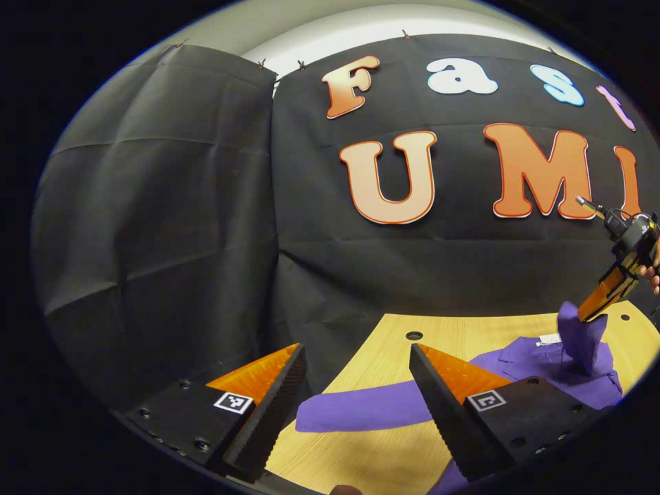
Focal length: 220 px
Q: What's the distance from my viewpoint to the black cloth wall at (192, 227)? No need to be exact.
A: 570 mm
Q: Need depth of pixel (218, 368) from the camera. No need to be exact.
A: 567 mm
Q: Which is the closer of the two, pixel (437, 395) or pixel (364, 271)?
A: Pixel (437, 395)
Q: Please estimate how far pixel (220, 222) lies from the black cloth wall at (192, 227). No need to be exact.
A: 107 mm
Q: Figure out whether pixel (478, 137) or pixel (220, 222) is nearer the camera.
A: Pixel (478, 137)
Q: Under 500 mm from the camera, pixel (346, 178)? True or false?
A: False
